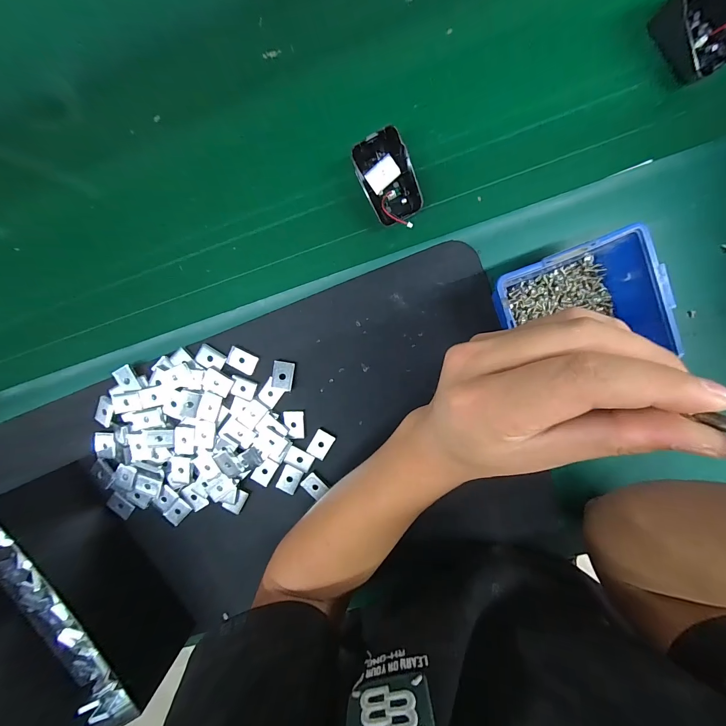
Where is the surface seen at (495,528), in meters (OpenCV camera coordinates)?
(0.134, 0.168, 0.327)

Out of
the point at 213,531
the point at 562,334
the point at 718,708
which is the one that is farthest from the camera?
the point at 213,531

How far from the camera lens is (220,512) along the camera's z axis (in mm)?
339

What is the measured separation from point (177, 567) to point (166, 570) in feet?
0.048

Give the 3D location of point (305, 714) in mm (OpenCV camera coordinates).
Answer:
(-32, 193, 176)

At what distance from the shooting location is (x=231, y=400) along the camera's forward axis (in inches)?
12.72

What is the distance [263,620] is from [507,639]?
0.553ft

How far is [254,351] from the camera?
320 millimetres

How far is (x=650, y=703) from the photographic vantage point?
0.175 m

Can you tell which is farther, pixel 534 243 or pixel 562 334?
pixel 534 243

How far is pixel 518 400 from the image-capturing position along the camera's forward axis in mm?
117

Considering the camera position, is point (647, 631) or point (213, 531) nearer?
point (647, 631)

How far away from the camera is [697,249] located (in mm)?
284

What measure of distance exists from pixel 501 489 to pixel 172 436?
34.5 cm

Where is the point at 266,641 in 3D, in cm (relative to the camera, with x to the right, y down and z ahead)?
(-6.4, 18.7, 21.6)

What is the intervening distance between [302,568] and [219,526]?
0.142 metres

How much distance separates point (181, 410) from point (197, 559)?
0.165m

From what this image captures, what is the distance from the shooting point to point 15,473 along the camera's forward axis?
0.445m

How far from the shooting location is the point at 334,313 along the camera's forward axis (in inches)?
12.18

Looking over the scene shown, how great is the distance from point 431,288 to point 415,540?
9.65 inches

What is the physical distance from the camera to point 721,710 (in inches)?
6.54

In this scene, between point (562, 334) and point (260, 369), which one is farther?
point (260, 369)

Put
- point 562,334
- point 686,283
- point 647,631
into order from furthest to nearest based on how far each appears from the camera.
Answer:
point 686,283
point 647,631
point 562,334
